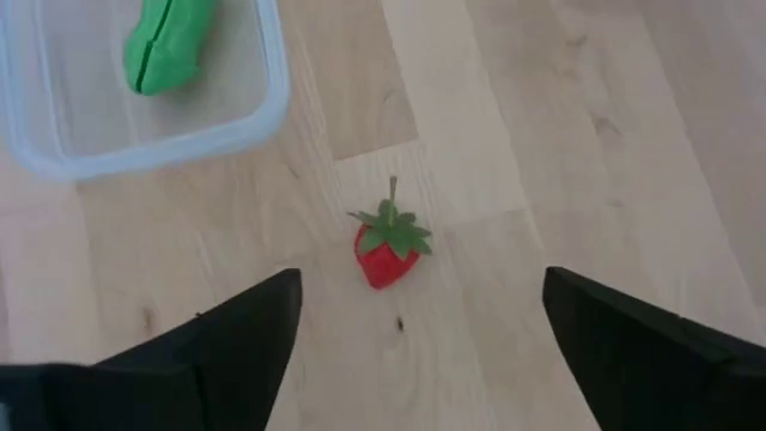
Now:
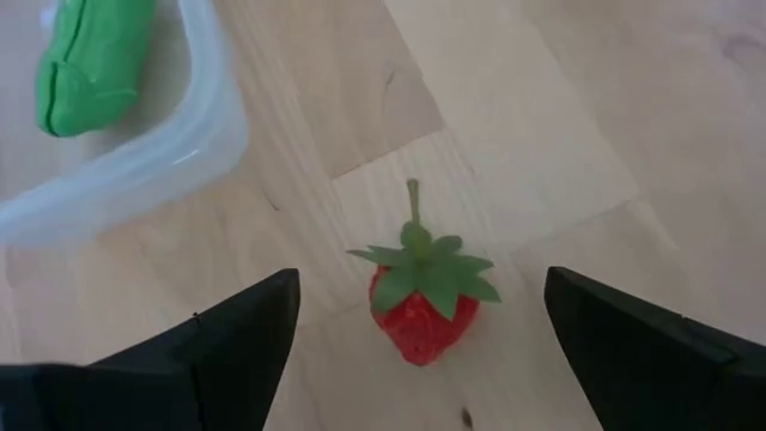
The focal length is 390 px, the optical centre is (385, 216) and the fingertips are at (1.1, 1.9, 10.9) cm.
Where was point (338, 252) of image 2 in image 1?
[333, 210]
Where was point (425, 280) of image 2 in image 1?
[391, 237]
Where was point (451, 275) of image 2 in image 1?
[407, 237]
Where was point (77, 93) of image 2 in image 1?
[162, 67]
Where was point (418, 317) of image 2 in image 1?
[383, 259]
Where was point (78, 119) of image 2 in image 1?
[159, 85]
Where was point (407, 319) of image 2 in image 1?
[376, 259]
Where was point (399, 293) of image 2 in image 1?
[374, 243]
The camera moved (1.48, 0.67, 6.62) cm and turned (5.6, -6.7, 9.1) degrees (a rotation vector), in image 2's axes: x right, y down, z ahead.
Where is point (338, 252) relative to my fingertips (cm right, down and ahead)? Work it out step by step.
Match in image 1: (333, 210)
Lens distortion: small
With the camera's turn undone = (333, 210) rotated by (-5.6, 6.7, -9.1) degrees = (381, 253)
Parallax in x = 381 - 338 = 43 px
Pixels from centre = 381 - 385 = -4 px
Depth = (focal length * move right - pixels from centre * move ahead) / parallax = (390 * 1.48 - (-4) * 6.62) / 43 = (577.2 - (-26.48)) / 43 = 603.68 / 43 = 14.0 cm
Right of the camera = (x - centre x) * depth / focal length = (338 - 385) * 14.0 / 390 = -1.7 cm
Down from the camera = (y - centre y) * depth / focal length = (252 - 216) * 14.0 / 390 = 1.3 cm
Offset = (right, down, depth) - fingertips = (-1.7, 1.3, 14.0) - (1.1, 1.9, 10.9) = (-2.8, -0.6, 3.1) cm
Between the fingers? no
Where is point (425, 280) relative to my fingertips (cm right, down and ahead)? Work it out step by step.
Match in image 1: (391, 237)
Lens distortion: small
With the camera's turn undone = (391, 237) rotated by (-5.6, 6.7, -9.1) degrees = (443, 271)
Parallax in x = 443 - 425 = 18 px
Pixels from centre = 443 - 385 = 58 px
Depth = (focal length * move right - pixels from centre * move ahead) / parallax = (390 * 1.48 - 58 * 6.62) / 18 = (577.2 - 383.96) / 18 = 193.24 / 18 = 10.7 cm
Right of the camera = (x - centre x) * depth / focal length = (425 - 385) * 10.7 / 390 = 1.1 cm
Down from the camera = (y - centre y) * depth / focal length = (280 - 216) * 10.7 / 390 = 1.8 cm
Offset = (right, down, depth) - fingertips = (1.1, 1.8, 10.7) - (1.1, 1.9, 10.9) = (0.0, -0.1, -0.2) cm
Between the fingers? yes
